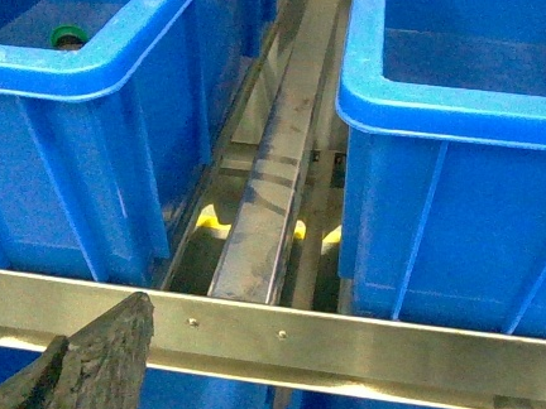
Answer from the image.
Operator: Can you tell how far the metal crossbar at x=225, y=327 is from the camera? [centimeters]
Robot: about 28.8cm
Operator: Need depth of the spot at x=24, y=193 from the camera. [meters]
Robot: about 0.272m
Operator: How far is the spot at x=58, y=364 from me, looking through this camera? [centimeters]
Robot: about 8.0cm
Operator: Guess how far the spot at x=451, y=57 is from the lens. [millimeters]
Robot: about 560mm
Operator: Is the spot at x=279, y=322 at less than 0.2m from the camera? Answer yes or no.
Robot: no
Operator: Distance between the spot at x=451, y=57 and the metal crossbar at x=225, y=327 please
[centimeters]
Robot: about 42.8cm
